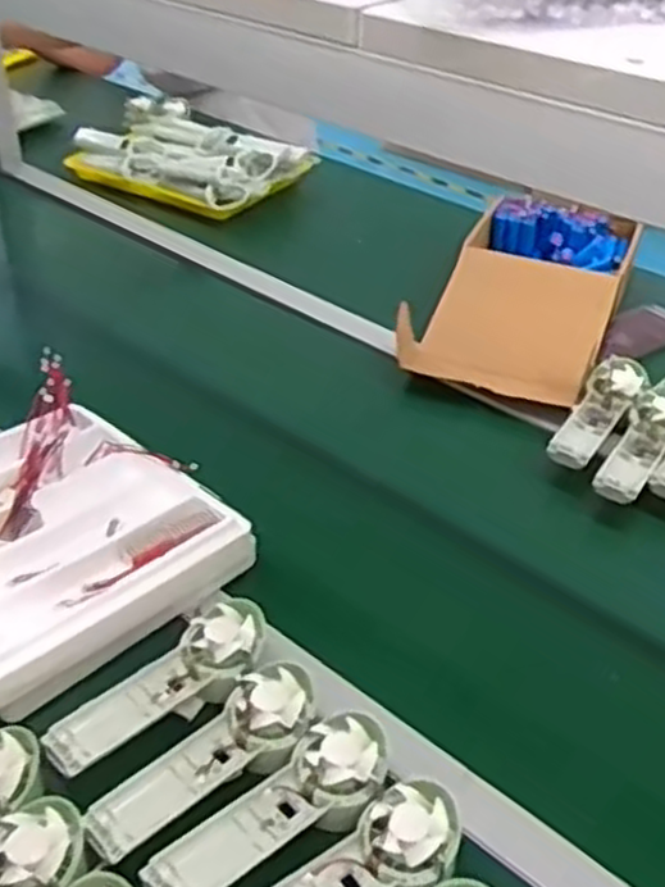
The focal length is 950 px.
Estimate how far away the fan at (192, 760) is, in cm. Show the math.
Opposite edges: (99, 856), (308, 678)
True size ≈ 18.5 cm
Apparent size = √((308 − 99)² + (856 − 678)²) = 275 px
Distance from the camera = focal length × true size / apparent size = 950 × 18.5 / 275 = 63.9 cm
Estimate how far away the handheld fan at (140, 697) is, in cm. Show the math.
Opposite edges: (59, 772), (264, 614)
True size ≈ 18.9 cm
Apparent size = √((264 − 59)² + (772 − 614)²) = 259 px
Distance from the camera = focal length × true size / apparent size = 950 × 18.9 / 259 = 69.3 cm
